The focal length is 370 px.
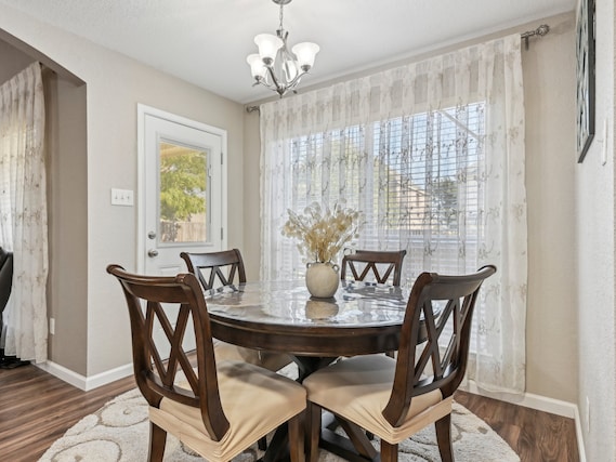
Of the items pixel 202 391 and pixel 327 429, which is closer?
pixel 202 391

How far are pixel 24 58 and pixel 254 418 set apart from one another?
3515 millimetres

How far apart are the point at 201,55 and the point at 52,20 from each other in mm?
979

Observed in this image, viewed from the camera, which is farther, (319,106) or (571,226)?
(319,106)

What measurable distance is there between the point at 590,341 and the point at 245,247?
2.97m

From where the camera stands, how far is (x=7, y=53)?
321 centimetres

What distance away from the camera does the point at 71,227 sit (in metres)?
2.67

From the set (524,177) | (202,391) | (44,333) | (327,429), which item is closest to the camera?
(202,391)

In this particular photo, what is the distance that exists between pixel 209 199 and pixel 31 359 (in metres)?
1.96

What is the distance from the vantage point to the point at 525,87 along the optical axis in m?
2.43

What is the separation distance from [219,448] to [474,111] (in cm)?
251

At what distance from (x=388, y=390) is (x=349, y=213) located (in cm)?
85

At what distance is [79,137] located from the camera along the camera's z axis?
8.55 ft

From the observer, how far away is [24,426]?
205 cm

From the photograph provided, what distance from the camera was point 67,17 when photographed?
2.30m

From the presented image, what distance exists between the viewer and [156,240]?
9.99 feet

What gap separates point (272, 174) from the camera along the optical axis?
3.56 meters

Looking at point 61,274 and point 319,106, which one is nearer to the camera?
point 61,274

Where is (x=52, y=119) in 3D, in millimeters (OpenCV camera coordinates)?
(-2001, -873, 2804)

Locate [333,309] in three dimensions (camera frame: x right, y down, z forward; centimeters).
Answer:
(11, 34, 161)

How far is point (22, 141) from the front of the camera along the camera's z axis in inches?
114

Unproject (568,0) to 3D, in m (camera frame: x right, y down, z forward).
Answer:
(1.53, -1.35, 2.23)

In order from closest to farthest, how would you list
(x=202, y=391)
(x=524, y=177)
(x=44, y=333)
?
(x=202, y=391), (x=524, y=177), (x=44, y=333)
